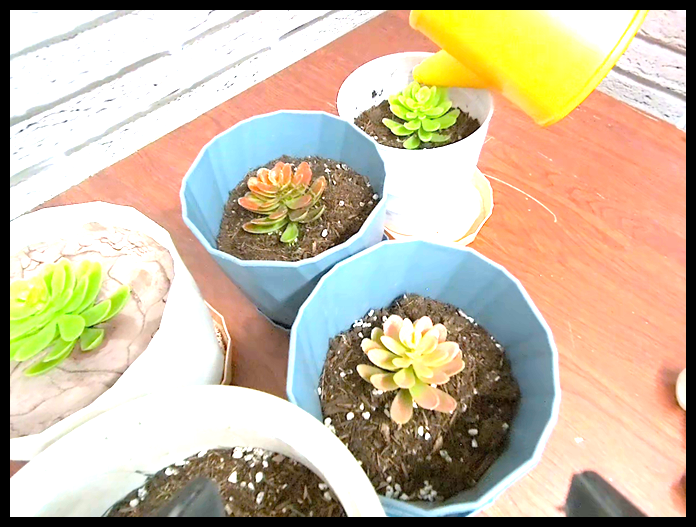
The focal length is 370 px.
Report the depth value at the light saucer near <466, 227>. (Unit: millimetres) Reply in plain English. Close to 384 millimeters.
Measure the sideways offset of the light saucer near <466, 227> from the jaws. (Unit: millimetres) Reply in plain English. 72 millimeters right.
